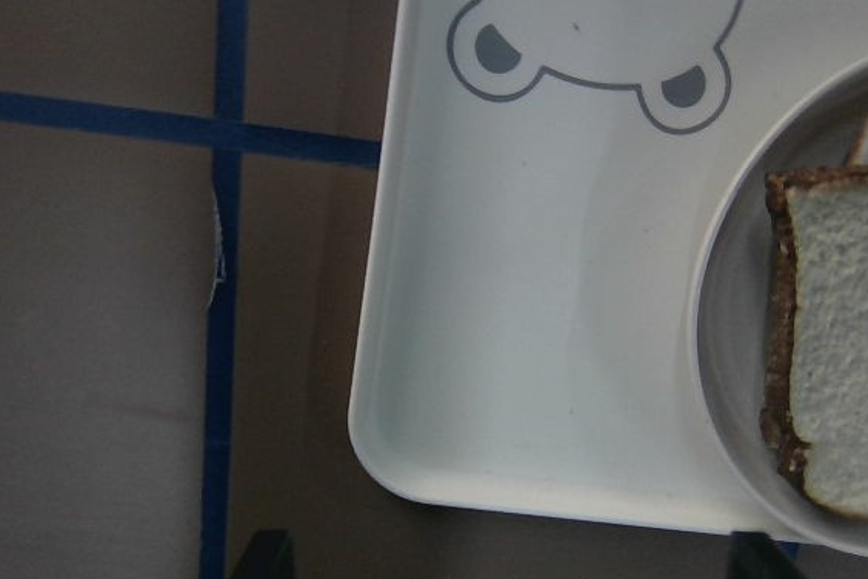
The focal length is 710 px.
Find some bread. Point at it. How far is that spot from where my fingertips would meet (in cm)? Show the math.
Where the fingertips would meet: at (504, 550), depth ~ 16.0 cm
Bread: at (861, 338), depth ~ 25.0 cm
Ahead = object depth - fingertip depth = 25.0 - 16.0 = 9.0 cm
Right of the fingertips ~ 13.2 cm
Down from the fingertips ~ -4.2 cm
Distance = sqrt(ahead**2 + right**2 + down**2) = sqrt(9.0**2 + 13.2**2 + (-4.2)**2) = 16.5 cm
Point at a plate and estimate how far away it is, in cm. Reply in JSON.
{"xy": [728, 338], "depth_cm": 27.8}
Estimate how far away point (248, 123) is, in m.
0.251
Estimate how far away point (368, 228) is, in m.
0.262
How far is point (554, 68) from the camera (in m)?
0.255
